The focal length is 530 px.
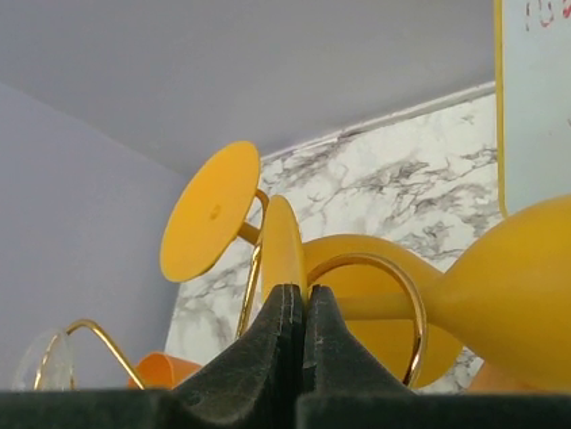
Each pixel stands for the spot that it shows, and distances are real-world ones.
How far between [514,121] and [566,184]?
2.54 inches

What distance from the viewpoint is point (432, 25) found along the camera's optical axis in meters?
0.533

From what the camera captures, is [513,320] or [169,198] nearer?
[513,320]

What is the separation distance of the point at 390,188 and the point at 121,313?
46.8 cm

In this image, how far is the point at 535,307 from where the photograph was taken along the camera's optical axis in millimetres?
163

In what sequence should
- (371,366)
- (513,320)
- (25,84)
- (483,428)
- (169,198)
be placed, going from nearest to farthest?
1. (483,428)
2. (371,366)
3. (513,320)
4. (25,84)
5. (169,198)

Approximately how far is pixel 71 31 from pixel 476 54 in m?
0.466

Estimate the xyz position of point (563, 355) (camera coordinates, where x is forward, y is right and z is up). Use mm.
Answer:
(163, 90, -46)

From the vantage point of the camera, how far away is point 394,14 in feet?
1.736

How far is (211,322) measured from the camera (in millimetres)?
765

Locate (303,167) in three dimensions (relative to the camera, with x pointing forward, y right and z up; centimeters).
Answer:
(76.0, 2.7, 6.7)

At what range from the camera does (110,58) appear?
68.4 centimetres

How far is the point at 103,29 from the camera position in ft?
2.075

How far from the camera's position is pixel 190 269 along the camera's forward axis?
24.2 cm

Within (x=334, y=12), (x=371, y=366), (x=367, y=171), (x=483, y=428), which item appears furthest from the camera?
(x=367, y=171)

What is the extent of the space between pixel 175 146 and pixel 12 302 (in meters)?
0.327

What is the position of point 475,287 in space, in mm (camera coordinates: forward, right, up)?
(176, 65, -25)

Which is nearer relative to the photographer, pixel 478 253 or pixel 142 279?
pixel 478 253

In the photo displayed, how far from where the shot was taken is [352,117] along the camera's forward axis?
711 millimetres

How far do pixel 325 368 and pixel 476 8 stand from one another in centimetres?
50.5

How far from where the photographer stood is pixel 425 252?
21.84 inches

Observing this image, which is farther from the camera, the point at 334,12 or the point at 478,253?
the point at 334,12

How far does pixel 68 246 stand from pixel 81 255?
0.022 m
